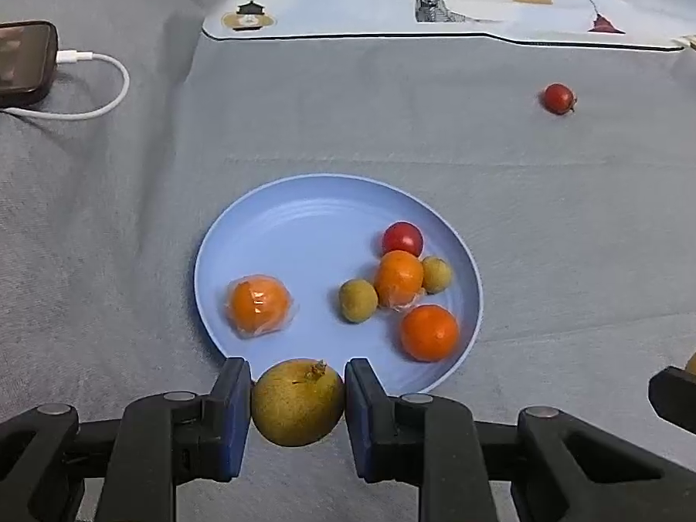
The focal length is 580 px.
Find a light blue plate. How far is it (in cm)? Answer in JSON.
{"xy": [310, 230], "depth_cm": 42.7}
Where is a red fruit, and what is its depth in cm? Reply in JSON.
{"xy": [558, 98], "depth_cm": 54.9}
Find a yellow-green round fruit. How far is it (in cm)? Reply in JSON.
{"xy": [297, 398], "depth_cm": 13.1}
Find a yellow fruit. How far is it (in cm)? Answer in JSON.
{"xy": [357, 296], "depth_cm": 37.2}
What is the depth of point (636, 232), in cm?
45.8
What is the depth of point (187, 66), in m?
0.529
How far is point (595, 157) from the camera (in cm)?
51.9
